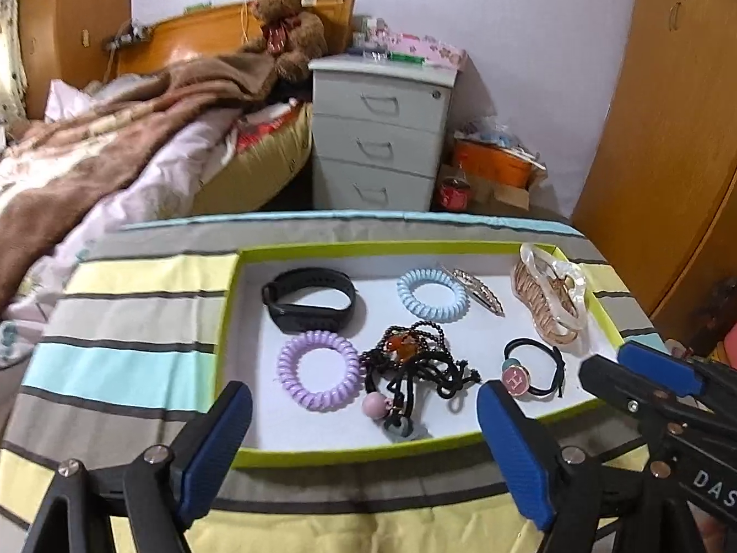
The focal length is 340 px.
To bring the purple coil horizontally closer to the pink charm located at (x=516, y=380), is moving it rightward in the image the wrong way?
no
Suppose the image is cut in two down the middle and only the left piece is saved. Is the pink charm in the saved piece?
no
